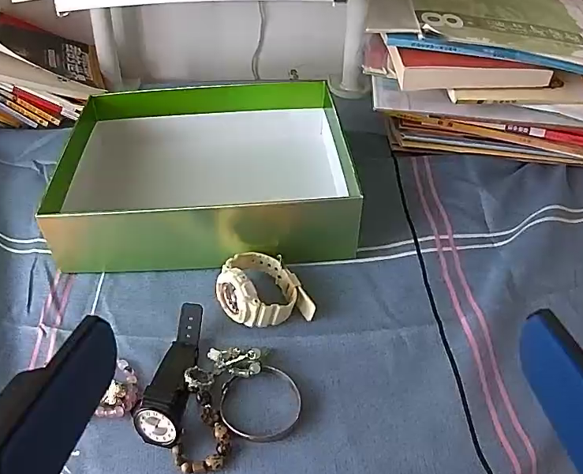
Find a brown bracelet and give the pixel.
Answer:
(205, 442)

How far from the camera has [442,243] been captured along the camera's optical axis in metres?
0.439

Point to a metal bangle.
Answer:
[261, 404]

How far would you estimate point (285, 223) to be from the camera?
1.281 ft

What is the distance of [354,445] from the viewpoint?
310mm

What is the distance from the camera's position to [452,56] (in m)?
0.438

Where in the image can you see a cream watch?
[259, 288]

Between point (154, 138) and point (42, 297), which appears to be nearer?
point (42, 297)

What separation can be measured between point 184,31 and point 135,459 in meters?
0.575

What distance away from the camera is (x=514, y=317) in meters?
0.375

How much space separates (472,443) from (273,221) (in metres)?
0.228

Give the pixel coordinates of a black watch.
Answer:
[169,389]

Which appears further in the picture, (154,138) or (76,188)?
(154,138)

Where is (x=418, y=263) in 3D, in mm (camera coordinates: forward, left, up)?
(425, -113, -25)

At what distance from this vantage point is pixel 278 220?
387 mm

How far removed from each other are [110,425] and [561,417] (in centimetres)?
31.2

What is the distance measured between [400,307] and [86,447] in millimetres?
268

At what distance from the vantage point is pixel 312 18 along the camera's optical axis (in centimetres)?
64.5

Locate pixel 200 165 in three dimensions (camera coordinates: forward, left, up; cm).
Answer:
(52.5, 10.0, 7.7)

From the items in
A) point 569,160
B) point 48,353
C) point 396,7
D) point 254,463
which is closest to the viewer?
point 254,463

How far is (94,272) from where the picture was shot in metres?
0.416
